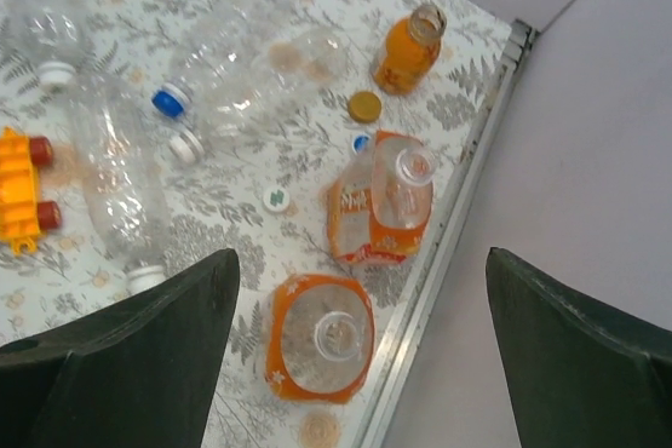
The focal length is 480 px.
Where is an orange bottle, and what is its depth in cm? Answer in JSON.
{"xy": [408, 55], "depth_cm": 51.7}
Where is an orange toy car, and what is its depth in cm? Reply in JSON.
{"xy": [12, 156], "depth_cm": 43.0}
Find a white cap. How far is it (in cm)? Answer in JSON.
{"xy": [144, 277], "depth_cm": 41.5}
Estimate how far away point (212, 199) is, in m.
0.49
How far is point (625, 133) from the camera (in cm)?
38.6
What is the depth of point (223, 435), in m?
0.44
